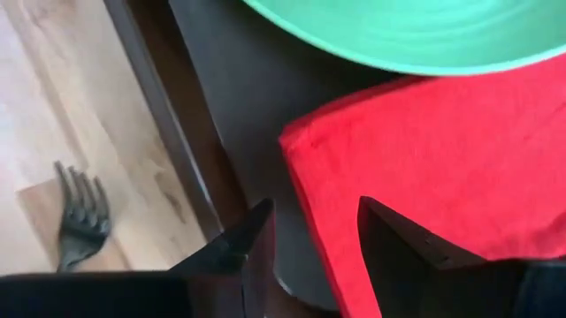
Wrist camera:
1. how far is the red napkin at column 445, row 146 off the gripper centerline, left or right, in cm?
6.6 centimeters to the right
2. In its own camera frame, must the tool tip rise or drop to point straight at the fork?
down
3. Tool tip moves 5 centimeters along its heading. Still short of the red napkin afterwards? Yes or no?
no
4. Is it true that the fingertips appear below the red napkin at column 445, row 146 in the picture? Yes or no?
yes
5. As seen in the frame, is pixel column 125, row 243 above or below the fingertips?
below
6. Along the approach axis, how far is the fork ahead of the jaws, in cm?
approx. 4.6 centimeters
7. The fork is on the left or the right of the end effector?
left
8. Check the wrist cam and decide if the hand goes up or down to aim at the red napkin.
up
